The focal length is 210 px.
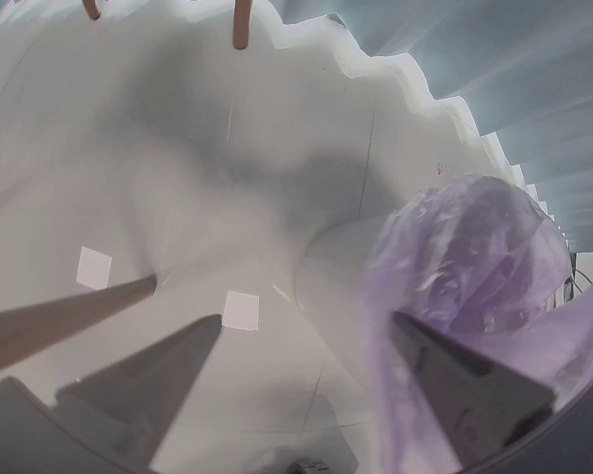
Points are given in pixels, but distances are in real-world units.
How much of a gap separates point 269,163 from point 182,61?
0.240 m

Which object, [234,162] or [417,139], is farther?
[417,139]

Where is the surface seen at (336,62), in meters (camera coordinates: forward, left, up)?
(0.343, -0.080, 0.349)

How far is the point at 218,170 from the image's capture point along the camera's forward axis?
0.289 m

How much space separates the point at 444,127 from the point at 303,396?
0.693 m

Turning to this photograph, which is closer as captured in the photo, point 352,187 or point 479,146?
point 352,187

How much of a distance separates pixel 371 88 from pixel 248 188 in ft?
1.095

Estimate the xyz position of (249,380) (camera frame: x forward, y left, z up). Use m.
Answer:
(0.325, 0.079, -0.243)

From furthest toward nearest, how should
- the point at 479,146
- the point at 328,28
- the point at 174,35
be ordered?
the point at 479,146, the point at 328,28, the point at 174,35

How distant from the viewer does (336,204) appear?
13.52 inches

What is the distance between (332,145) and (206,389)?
1.515ft

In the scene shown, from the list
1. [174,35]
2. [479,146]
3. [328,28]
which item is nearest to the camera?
[174,35]

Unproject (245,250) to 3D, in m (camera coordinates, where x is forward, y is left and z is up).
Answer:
(0.304, 0.073, -0.020)

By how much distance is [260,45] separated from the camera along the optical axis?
29.8cm

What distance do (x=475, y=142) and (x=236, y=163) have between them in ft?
2.289

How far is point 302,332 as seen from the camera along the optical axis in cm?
34.4

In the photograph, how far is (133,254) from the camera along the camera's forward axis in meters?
0.259

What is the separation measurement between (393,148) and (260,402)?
538 mm

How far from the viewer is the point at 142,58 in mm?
239

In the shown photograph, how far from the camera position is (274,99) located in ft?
1.014

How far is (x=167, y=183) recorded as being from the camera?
0.882 feet

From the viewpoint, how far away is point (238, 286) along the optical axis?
0.994 feet

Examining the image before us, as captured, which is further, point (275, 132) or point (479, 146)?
point (479, 146)
